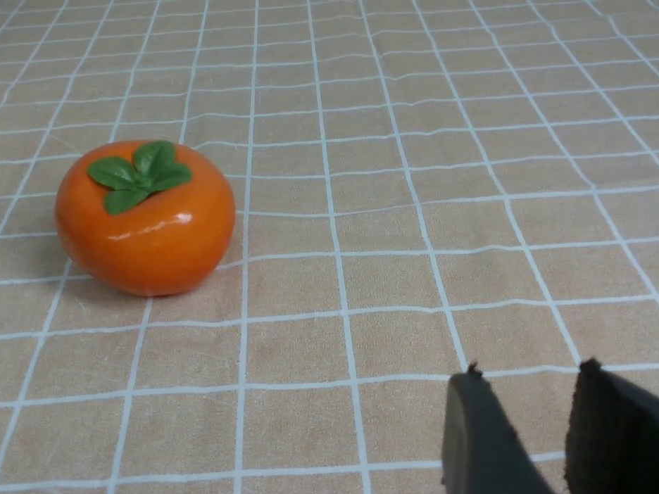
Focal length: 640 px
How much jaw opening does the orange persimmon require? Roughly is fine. 83mm
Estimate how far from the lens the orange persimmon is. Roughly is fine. 290mm
